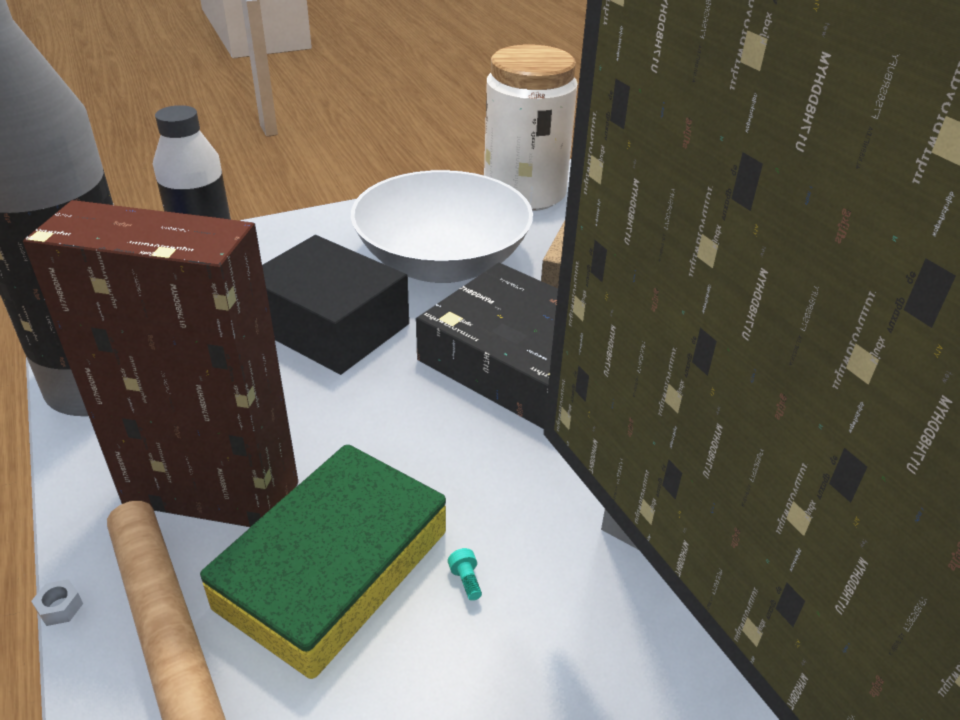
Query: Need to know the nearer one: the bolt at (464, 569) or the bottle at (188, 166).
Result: The bolt
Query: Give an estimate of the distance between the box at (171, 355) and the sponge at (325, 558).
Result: Roughly 12.6 centimeters
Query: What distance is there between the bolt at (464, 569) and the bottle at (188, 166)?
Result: Roughly 38.0 centimeters
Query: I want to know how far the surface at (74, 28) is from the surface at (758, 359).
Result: Roughly 338.3 centimeters
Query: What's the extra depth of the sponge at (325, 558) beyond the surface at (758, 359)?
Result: Roughly 17.5 centimeters
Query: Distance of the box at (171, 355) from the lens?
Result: Roughly 39.6 centimeters
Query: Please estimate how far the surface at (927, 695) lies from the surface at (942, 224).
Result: Roughly 12.8 centimeters
